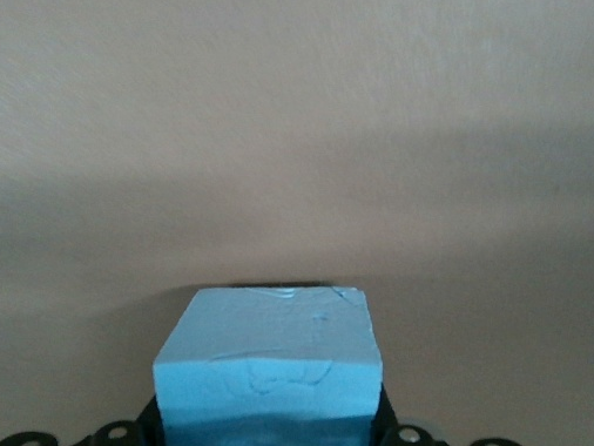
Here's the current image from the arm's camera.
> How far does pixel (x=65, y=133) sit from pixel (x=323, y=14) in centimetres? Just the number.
9.9
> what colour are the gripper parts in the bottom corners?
The gripper parts in the bottom corners are black.
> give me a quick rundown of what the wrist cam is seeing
A light blue block with a scuffed, creased surface sits at the bottom centre, between parts of the gripper. Behind it is a plain greyish-beige surface with soft shadows across it. No other separate objects stand out.
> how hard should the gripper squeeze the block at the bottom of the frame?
Gently, its surface looks easily dented.
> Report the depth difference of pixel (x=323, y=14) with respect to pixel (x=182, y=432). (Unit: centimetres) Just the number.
4.3
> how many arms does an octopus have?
An octopus has eight arms.
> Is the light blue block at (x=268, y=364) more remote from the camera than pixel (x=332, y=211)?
no
